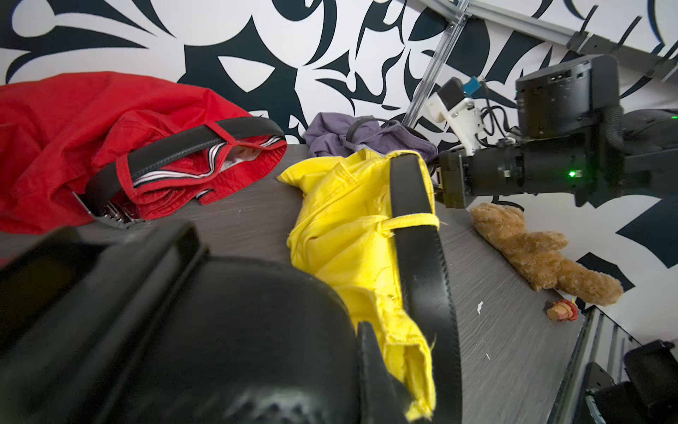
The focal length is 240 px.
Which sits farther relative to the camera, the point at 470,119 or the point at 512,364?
the point at 512,364

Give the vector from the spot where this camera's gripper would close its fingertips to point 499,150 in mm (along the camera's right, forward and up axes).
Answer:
(176, 175, 108)

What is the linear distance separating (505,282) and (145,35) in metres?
0.85

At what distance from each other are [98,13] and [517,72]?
0.90 metres

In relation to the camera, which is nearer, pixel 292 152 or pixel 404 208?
pixel 404 208

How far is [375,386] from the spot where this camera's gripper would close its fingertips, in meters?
0.03

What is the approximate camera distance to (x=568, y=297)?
578 mm

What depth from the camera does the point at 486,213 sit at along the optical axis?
0.61 metres

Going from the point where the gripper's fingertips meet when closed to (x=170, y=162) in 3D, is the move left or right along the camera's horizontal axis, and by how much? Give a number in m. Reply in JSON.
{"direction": "left", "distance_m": 0.222}

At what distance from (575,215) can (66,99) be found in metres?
1.01

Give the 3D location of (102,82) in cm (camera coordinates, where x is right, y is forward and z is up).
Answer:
(-35.1, 34.1, 16.3)

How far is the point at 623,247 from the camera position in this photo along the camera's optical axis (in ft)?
1.78

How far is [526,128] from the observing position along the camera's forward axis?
0.24 meters

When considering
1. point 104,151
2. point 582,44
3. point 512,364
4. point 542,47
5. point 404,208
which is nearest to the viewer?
point 404,208

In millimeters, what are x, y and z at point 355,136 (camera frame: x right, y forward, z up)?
(24, 596, 159)

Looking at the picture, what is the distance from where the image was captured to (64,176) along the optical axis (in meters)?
0.28

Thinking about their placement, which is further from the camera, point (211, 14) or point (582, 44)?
point (582, 44)

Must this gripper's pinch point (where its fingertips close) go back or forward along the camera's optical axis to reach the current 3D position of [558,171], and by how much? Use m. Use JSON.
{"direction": "forward", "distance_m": 0.146}

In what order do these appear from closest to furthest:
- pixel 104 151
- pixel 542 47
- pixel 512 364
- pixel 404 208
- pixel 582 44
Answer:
pixel 404 208 < pixel 104 151 < pixel 512 364 < pixel 582 44 < pixel 542 47

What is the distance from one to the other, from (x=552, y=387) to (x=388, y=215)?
1.452ft

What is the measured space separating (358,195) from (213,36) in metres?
0.43

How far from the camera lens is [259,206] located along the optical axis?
0.46m

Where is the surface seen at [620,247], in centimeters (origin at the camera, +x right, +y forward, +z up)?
(63.7, 54.7, -9.5)

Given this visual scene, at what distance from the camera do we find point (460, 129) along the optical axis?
0.965ft

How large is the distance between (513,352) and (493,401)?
0.371 feet

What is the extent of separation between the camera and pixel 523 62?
2.097 ft

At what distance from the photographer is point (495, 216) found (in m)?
0.60
